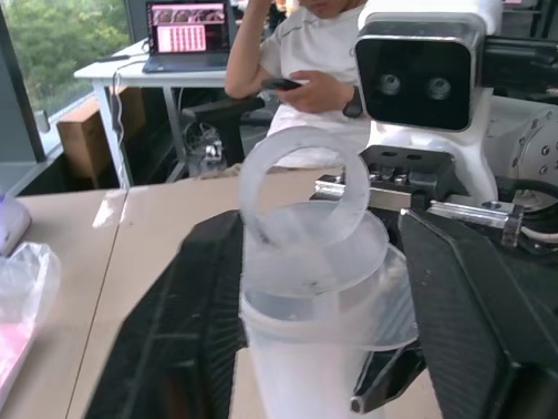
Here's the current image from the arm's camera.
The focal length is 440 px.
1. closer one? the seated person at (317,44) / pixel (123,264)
pixel (123,264)
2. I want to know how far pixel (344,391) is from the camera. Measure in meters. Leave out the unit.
0.131
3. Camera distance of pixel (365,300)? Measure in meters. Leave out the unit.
0.118
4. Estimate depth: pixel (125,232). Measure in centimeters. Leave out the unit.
49.2
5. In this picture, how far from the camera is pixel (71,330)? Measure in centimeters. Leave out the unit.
36.4
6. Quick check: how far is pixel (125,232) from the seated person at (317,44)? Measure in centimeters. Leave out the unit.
72.8
